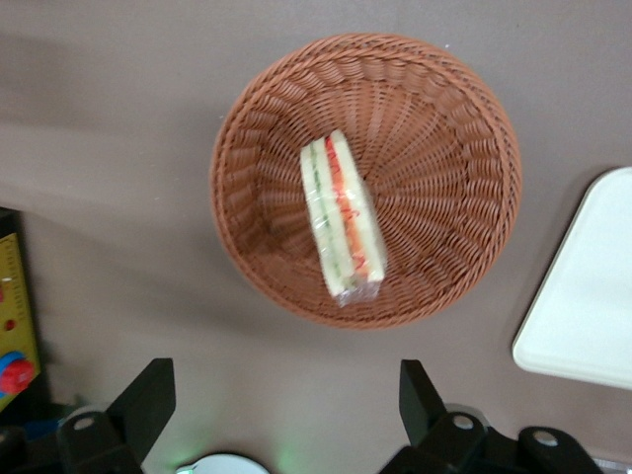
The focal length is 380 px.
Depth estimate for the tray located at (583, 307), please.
45.4 cm
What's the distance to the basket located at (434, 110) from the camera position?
36.4 cm
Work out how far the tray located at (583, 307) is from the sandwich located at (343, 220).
33.2 cm
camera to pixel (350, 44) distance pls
30.7 cm
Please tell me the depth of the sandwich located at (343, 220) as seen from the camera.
33.4 cm
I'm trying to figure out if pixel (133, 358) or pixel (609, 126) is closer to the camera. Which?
Pixel (609, 126)
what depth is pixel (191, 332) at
52.0 cm
